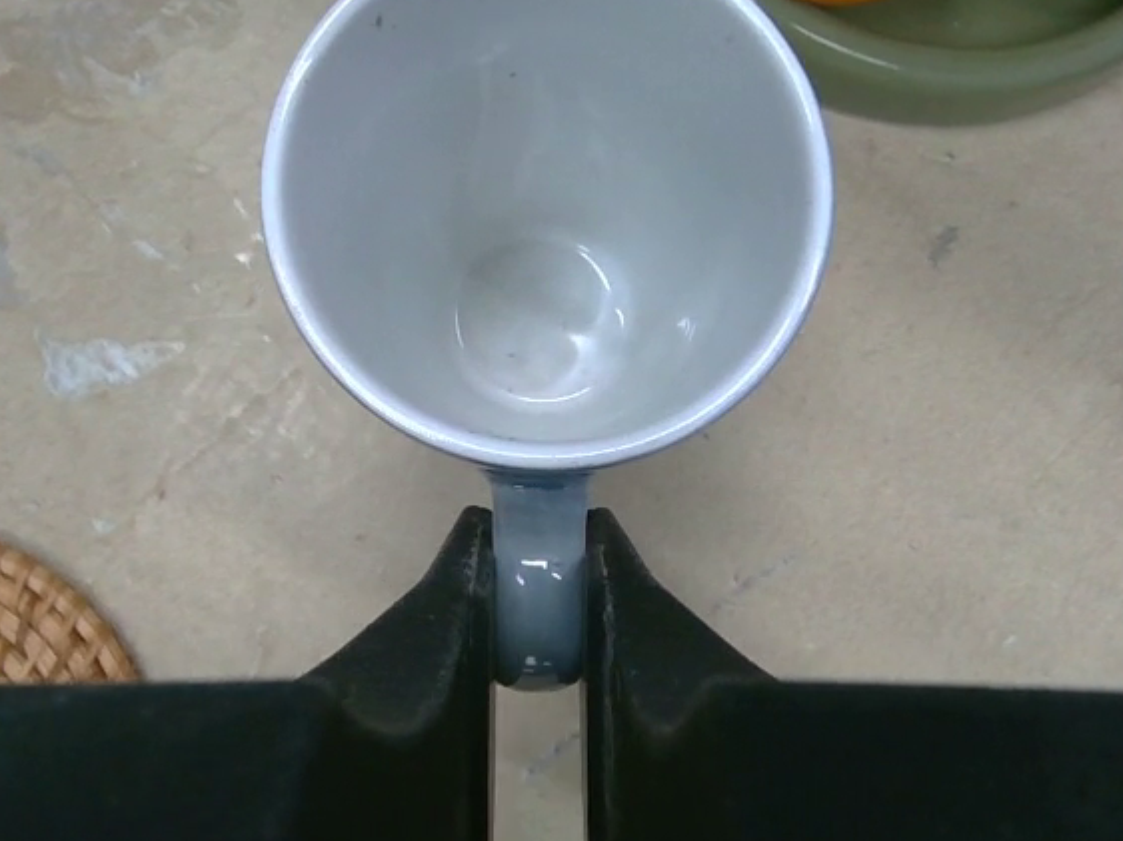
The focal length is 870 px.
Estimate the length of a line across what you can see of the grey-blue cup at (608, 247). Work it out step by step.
Actual size ≈ 6.5 cm
Opposite edges: (352, 394), (821, 126)
Size in the image = √((821 − 352)² + (394 − 126)²) = 540 px
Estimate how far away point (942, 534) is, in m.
0.194
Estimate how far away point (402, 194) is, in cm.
12.6
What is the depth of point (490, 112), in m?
0.127
